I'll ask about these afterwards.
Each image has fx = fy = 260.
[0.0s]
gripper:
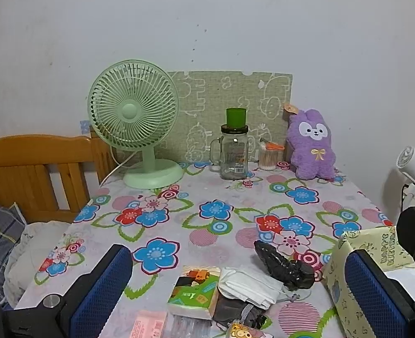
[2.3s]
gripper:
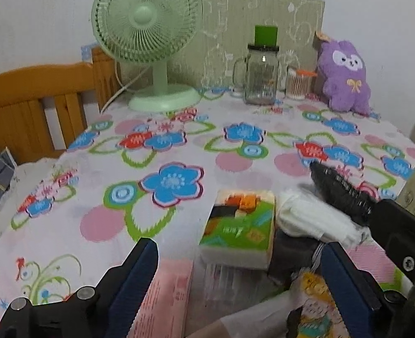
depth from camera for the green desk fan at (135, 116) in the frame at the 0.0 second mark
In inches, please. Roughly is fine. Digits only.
21

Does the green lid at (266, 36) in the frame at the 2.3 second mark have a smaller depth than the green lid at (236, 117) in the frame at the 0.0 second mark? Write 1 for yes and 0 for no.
1

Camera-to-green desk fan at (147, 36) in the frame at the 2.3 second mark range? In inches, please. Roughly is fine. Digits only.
17

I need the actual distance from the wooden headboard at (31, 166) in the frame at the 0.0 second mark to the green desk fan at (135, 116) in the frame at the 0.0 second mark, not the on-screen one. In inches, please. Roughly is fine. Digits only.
23

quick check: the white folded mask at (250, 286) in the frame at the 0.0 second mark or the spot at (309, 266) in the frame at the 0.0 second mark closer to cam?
white folded mask at (250, 286) in the frame at the 0.0 second mark

